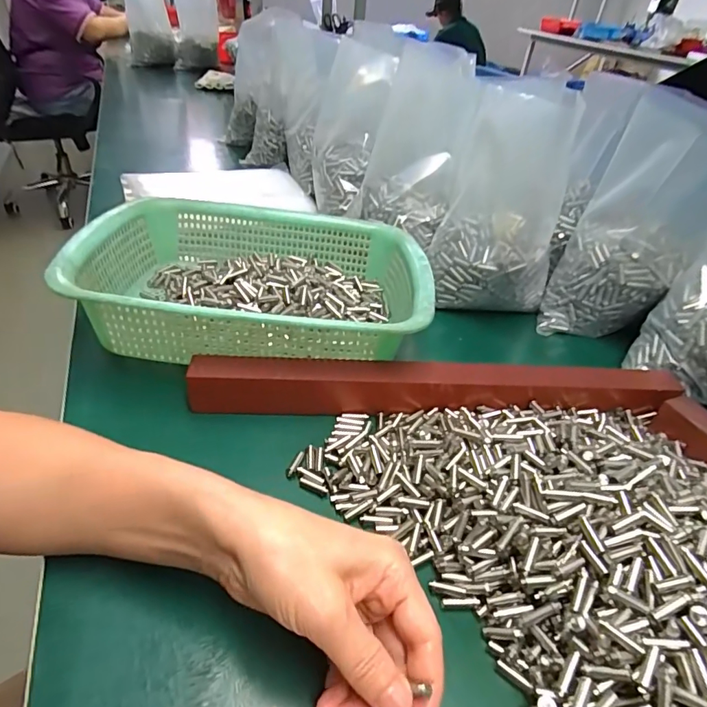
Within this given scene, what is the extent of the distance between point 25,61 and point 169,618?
8.126ft

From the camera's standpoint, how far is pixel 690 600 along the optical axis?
0.737 ft

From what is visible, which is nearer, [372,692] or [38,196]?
[372,692]

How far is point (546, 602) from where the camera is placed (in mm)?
247

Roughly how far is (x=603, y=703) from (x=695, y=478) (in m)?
0.177

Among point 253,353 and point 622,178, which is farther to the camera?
point 622,178

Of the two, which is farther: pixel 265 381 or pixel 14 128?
pixel 14 128

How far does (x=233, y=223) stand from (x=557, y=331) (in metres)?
0.372

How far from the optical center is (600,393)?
1.293 feet

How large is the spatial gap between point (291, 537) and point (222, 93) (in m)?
1.412

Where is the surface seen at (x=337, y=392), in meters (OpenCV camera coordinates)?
(-0.013, 0.031, 0.365)

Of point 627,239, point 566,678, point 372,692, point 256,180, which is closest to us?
point 372,692

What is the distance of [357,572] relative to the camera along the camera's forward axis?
0.211m

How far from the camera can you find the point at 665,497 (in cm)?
27.8

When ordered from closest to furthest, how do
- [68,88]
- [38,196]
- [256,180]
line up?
[256,180] < [68,88] < [38,196]

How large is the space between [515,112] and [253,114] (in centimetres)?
55.9

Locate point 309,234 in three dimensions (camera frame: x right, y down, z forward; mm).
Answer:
(-48, -131, 516)

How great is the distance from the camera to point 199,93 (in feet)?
4.404

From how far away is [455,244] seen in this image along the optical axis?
1.624ft

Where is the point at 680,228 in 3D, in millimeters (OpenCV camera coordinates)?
(338, -129, 484)

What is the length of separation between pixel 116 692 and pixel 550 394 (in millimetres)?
344

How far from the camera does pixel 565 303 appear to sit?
1.639 ft

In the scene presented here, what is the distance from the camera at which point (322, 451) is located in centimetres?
34.1
